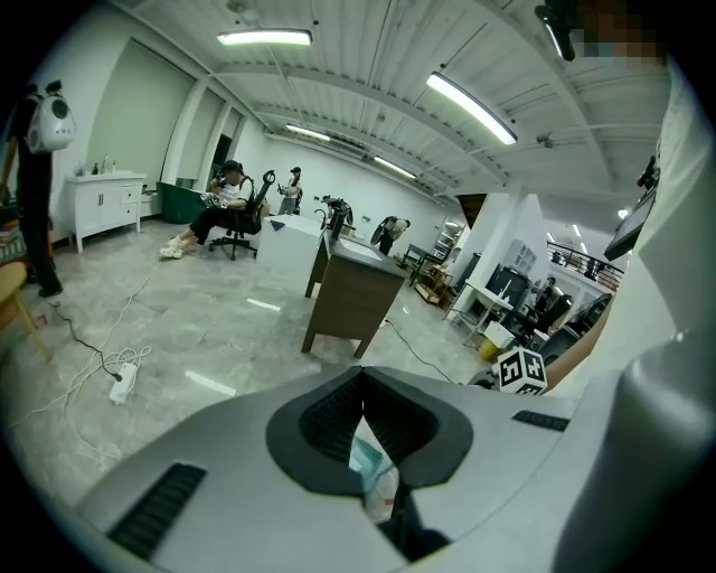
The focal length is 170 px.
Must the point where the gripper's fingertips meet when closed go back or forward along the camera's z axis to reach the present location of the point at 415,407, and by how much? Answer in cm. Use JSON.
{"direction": "back", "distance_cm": 5.2}

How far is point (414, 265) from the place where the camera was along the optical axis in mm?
4331

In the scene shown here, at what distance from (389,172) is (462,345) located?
16.012 ft

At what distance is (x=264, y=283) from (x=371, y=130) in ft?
12.38

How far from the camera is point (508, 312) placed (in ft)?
6.59

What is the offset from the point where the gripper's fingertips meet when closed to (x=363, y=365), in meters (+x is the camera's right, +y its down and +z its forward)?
(0.024, 0.553, 1.081)

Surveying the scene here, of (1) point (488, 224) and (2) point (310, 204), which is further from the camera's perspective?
(2) point (310, 204)

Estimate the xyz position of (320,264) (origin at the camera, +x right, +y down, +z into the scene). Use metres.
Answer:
(-0.355, -0.183, 1.548)

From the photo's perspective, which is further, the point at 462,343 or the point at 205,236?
the point at 462,343

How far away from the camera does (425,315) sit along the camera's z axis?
255.9cm

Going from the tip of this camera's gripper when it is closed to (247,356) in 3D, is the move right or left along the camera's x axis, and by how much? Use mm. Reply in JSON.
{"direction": "left", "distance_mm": 682}

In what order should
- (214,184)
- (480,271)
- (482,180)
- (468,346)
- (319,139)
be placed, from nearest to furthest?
(214,184)
(468,346)
(480,271)
(482,180)
(319,139)

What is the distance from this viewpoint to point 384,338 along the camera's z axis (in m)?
1.60

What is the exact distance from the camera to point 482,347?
195.2 centimetres

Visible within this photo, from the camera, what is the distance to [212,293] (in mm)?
1156

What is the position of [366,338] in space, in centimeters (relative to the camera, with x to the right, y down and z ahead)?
(5.4, 38.3, 115.8)

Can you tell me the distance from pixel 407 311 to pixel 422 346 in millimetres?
734

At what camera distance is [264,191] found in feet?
5.80

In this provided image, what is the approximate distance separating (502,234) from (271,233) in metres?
3.41

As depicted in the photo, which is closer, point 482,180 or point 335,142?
point 482,180

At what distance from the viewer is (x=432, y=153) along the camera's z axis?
291.8cm

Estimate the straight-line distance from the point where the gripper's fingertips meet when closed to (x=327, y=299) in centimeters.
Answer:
85.4

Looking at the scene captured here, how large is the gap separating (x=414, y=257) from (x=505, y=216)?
2.68 m

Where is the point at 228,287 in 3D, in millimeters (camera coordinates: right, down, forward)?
(-1187, 26, 1328)

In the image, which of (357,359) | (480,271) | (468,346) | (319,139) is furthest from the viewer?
(319,139)

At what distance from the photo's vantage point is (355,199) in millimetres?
4920

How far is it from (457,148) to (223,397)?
3847 mm
